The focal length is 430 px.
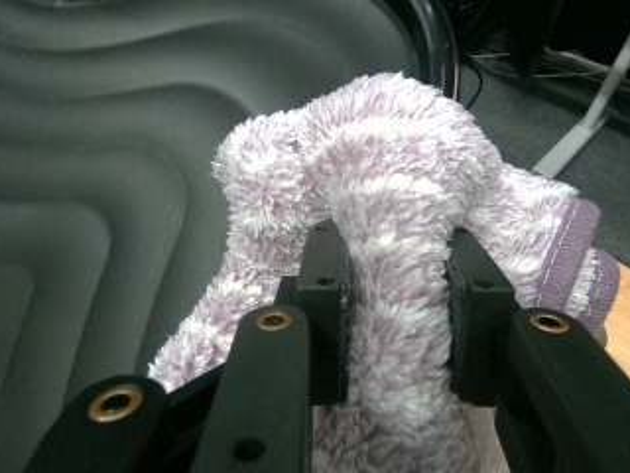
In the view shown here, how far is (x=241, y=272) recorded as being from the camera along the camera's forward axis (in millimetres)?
121

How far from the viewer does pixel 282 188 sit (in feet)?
0.402

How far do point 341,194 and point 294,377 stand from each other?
54 millimetres

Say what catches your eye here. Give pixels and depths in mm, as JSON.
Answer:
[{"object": "fluffy white-and-purple cloth", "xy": [390, 198], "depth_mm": 95}]

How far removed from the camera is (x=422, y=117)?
111mm

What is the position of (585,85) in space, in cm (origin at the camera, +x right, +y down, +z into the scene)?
(105.8, -58.9, 159.4)

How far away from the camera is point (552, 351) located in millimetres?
62

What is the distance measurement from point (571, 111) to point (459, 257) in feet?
5.687

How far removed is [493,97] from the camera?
1552 mm

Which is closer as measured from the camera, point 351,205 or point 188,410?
point 188,410

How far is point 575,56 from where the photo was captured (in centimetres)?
168.6

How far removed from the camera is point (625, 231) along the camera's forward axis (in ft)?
3.723

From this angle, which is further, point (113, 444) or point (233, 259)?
point (233, 259)

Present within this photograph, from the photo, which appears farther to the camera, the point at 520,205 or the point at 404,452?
the point at 520,205

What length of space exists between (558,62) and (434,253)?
2.000 metres

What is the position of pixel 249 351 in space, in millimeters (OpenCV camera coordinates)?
(-10, 17, 65)

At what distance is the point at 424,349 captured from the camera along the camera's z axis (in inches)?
3.30
